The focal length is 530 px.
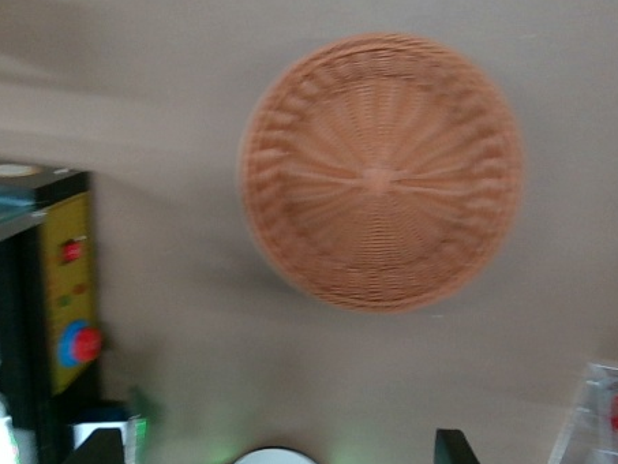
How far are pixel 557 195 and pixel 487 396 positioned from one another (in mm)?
273

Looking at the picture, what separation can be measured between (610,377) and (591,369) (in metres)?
0.024

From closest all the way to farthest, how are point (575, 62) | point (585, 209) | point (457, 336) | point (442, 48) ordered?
point (442, 48)
point (575, 62)
point (585, 209)
point (457, 336)

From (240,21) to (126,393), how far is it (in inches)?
20.38

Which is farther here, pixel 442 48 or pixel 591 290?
pixel 591 290

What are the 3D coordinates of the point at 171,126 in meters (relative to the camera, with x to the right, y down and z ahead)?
(-0.159, -0.121, 0.626)

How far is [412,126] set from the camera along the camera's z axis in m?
0.580

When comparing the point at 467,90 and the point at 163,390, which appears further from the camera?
the point at 163,390

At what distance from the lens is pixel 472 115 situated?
0.554 metres

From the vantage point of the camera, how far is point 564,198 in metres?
0.590

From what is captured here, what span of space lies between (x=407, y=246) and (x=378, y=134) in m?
0.132

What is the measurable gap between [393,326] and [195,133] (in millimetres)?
336

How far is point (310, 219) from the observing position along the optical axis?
0.620 m

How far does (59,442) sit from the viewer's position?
65.0 cm

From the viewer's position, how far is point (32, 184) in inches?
21.83

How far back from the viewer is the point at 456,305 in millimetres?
643

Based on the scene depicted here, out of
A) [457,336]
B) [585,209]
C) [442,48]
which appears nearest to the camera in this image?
[442,48]

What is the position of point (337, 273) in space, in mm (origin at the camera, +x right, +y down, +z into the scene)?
(34, 49, 617)

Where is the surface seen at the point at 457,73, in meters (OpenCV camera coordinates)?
(0.146, -0.155, 0.524)

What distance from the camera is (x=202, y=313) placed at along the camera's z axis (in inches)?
27.21

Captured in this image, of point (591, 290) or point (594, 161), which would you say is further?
point (591, 290)

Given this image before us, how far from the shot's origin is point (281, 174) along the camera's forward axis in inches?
23.91

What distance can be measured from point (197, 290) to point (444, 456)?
1.905 ft
